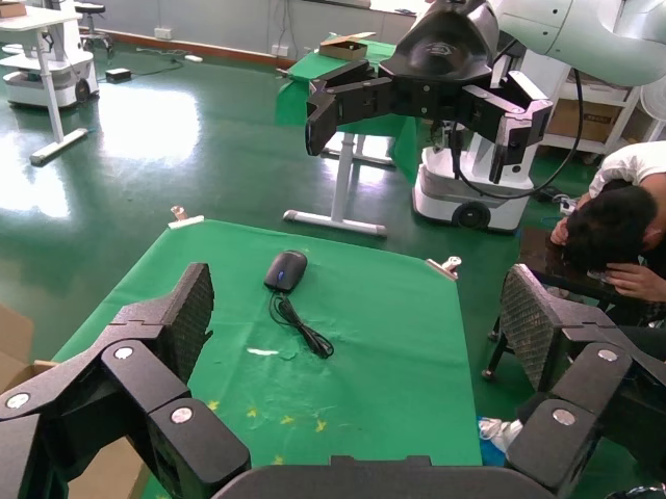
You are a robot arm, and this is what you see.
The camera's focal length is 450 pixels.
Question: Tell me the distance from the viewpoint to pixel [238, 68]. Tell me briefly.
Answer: The camera is separated from pixel [238, 68] by 4.82 m.

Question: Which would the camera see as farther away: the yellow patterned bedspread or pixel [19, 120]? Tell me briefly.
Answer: I don't see a yellow patterned bedspread.

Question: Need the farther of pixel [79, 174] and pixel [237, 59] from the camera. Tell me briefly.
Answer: Comparing pixel [237, 59] and pixel [79, 174], the more distant object is pixel [237, 59].

